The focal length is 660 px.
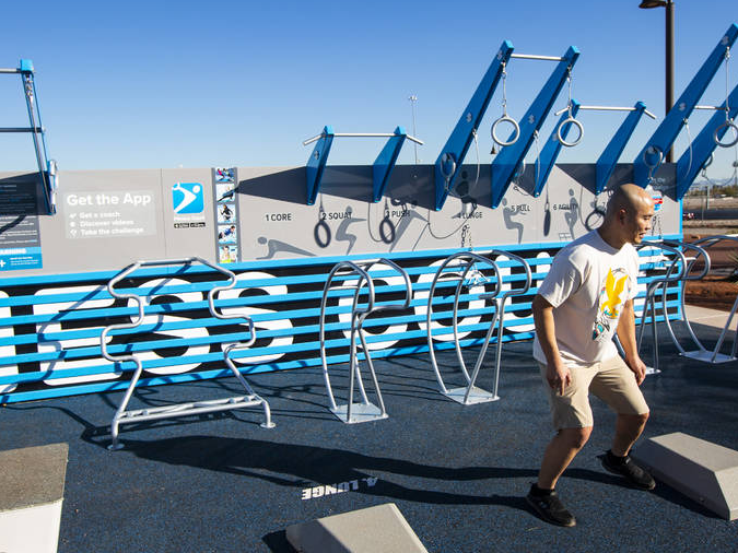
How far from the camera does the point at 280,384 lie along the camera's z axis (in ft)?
20.3

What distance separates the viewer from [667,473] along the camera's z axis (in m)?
3.71

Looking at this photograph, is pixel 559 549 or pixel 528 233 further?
pixel 528 233

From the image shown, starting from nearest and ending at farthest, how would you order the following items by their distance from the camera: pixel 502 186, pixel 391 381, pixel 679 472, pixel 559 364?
1. pixel 559 364
2. pixel 679 472
3. pixel 391 381
4. pixel 502 186

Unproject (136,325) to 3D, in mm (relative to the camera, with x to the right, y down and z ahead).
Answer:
(-1807, 381, 5184)

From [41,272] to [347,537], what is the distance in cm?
459

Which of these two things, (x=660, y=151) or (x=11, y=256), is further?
(x=660, y=151)

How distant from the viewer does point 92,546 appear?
3.34 meters

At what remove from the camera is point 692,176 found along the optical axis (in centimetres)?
843

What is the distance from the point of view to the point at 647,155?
815 centimetres

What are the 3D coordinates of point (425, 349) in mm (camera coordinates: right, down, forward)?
(636, 808, 7277)

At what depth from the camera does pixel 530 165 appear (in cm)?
790

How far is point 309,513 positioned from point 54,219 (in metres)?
4.13

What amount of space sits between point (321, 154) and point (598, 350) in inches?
155

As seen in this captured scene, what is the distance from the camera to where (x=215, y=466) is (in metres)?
4.31

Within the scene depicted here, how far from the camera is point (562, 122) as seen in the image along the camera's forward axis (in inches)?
276

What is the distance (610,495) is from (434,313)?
366cm

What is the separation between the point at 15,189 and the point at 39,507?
4.48m

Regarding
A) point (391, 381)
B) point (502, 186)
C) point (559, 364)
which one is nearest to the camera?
point (559, 364)

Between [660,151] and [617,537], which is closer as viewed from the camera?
[617,537]

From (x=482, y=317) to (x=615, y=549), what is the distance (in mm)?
4477

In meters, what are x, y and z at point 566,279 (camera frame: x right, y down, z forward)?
(0.91, 0.01, 3.01)

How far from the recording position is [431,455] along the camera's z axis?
4.33 metres
